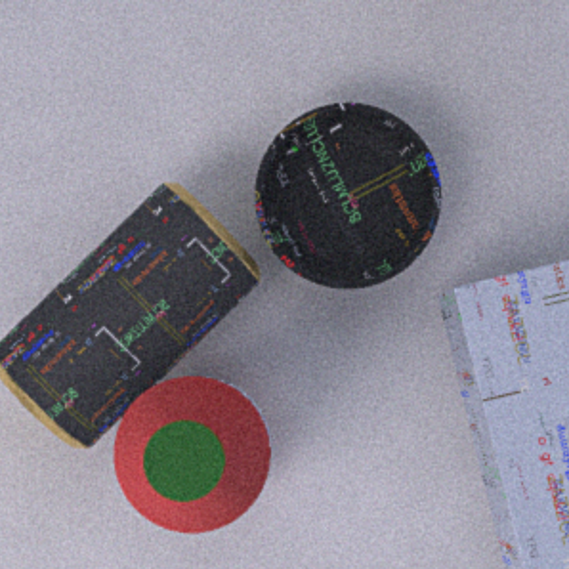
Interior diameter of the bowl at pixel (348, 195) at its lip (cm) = 8.3 cm
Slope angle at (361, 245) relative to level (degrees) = 0 deg
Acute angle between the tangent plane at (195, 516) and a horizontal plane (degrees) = 61 deg
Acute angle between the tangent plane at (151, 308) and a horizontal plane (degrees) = 16 deg
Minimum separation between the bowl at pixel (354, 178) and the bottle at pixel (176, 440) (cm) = 6.1 cm
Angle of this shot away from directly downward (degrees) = 5 deg
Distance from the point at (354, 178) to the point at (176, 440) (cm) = 22.2 cm
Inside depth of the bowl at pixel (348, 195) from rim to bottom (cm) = 2.3 cm
